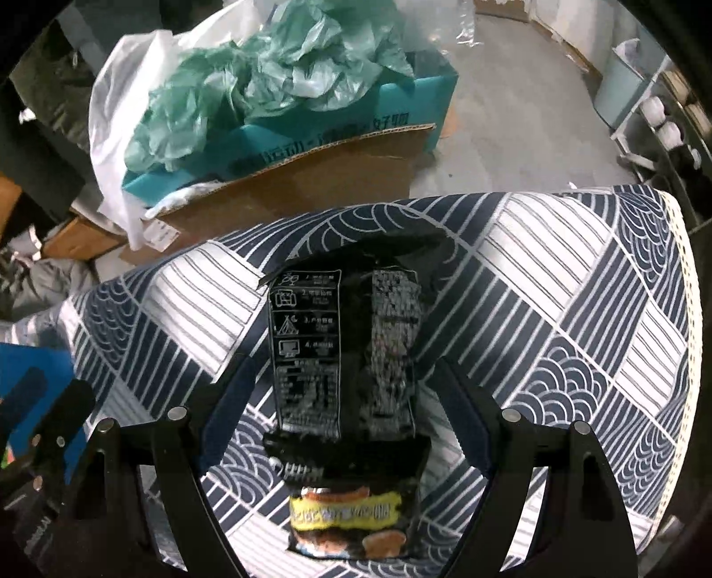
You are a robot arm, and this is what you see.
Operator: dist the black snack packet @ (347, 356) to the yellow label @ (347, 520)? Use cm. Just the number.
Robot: 9.3
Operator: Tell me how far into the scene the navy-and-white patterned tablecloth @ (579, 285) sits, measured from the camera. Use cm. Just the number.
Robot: 12.0
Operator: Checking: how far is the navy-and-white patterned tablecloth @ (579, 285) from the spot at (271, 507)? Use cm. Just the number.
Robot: 24.1
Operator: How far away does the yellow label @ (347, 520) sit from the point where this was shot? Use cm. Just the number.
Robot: 10.5
